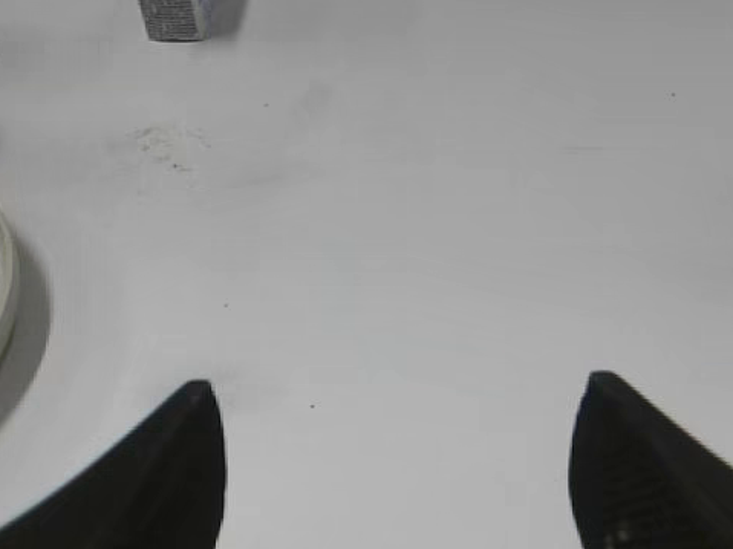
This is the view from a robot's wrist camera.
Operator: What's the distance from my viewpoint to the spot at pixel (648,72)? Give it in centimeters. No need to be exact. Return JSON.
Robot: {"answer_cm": 49}
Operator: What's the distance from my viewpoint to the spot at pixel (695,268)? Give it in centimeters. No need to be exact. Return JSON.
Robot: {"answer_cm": 39}
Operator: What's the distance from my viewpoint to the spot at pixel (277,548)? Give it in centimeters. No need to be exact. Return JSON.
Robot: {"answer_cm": 33}
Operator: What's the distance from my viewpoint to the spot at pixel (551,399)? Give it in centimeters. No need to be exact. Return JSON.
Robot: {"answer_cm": 35}
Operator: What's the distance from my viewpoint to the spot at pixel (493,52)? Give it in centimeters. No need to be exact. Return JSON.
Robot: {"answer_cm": 52}
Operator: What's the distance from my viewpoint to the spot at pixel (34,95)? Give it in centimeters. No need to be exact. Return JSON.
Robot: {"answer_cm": 54}
